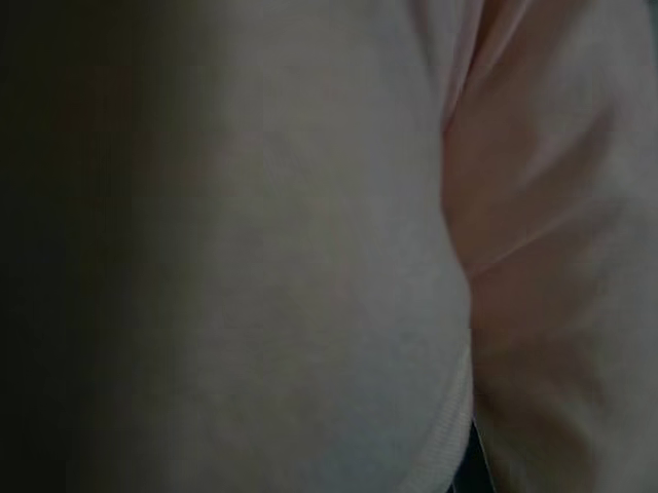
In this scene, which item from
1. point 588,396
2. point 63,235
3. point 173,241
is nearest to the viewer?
point 63,235

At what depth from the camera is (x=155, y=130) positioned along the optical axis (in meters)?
0.077

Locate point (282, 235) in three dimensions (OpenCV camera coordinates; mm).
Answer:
(-9, -2, 77)

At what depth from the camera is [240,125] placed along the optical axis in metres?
0.078

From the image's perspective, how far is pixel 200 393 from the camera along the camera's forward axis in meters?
0.075

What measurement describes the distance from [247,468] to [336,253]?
38 millimetres

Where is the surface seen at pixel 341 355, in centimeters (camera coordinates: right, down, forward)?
(0.2, 1.9, 7.4)

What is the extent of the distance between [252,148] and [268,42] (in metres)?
0.018

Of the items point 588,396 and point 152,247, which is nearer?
point 152,247

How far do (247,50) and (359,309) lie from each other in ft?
0.160

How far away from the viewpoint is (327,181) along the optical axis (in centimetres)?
7.5

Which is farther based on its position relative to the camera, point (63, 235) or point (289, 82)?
point (289, 82)

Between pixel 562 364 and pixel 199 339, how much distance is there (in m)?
0.071

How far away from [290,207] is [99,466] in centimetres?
4.8

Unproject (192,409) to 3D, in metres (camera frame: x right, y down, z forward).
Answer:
(-0.024, 0.028, 0.073)

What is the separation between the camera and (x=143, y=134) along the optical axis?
0.259ft

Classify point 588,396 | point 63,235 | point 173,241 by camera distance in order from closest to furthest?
1. point 63,235
2. point 173,241
3. point 588,396

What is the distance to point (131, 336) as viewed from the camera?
0.235 feet

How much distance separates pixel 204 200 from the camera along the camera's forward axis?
76mm

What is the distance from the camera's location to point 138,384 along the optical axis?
0.061m

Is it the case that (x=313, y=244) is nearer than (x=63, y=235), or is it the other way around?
(x=63, y=235)

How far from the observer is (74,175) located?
0.052 meters

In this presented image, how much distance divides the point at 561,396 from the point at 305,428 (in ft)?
0.178
